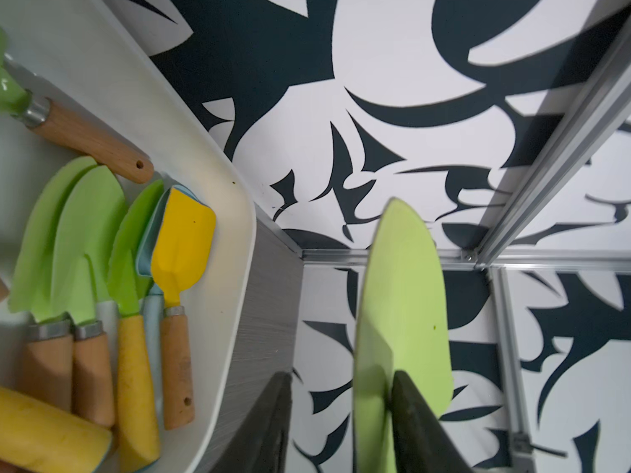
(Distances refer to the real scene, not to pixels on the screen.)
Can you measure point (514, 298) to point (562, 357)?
Best guess: 12.7 centimeters.
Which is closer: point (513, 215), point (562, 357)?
Pretty sure it's point (513, 215).
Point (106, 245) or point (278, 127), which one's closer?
Point (106, 245).
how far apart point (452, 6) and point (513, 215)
roughly 30.6 centimeters
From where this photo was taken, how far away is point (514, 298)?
I'd say 58.4 centimeters.
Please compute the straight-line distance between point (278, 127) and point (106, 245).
Close to 21.4 centimeters.
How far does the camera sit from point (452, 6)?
Roughly 20.0 centimeters from the viewpoint.
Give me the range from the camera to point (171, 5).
Close to 22.7 centimeters.
